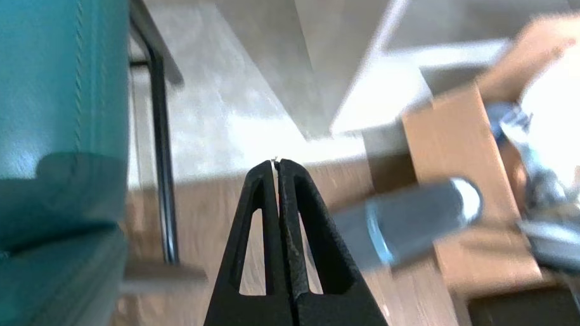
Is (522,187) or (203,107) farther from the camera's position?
(203,107)

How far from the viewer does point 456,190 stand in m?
0.602

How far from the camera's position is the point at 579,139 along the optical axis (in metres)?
0.595

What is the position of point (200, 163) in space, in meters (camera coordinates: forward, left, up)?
(0.791, 0.176, -0.001)

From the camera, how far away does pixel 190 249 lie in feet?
2.369

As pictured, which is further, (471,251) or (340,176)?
(340,176)

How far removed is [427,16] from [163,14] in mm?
599

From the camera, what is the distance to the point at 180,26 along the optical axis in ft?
3.058

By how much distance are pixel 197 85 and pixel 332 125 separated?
296 mm

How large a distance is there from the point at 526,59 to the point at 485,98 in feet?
0.249

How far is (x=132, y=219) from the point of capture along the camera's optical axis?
72.9 cm

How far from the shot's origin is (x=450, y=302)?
28.38 inches

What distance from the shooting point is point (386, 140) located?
0.839 m

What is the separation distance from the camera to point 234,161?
0.799 meters

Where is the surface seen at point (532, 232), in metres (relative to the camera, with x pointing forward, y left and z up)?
(0.553, -0.308, -0.090)

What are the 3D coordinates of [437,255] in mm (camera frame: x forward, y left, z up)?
(625, -216, -138)

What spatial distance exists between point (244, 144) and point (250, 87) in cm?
13.6

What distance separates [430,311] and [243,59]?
0.615 m

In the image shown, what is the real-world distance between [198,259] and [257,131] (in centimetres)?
28.0

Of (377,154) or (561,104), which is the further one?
(377,154)

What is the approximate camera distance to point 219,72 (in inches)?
34.81
